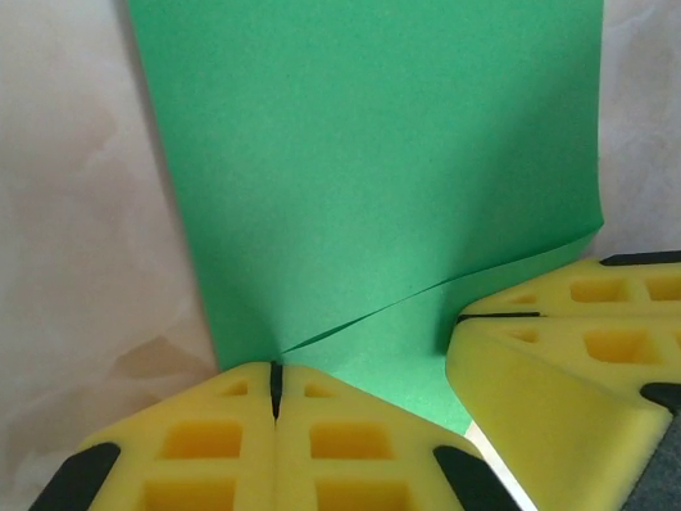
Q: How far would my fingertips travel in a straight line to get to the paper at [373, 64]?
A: About 2.4 in.
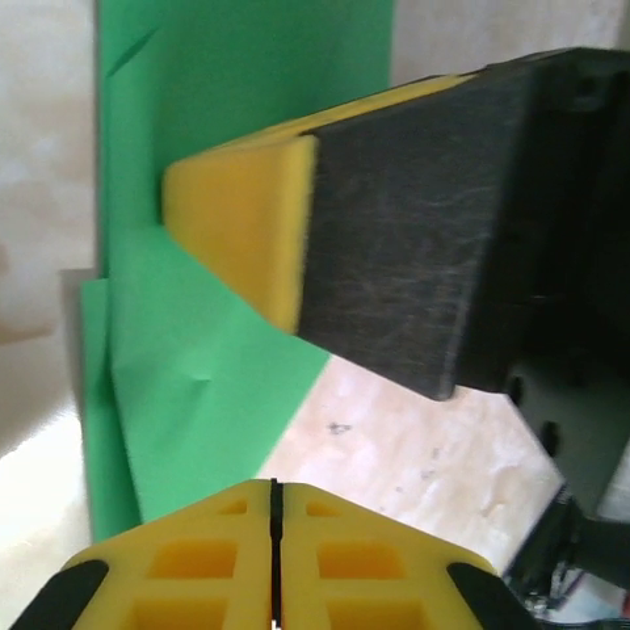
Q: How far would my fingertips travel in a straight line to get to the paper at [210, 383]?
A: About 1.8 in.
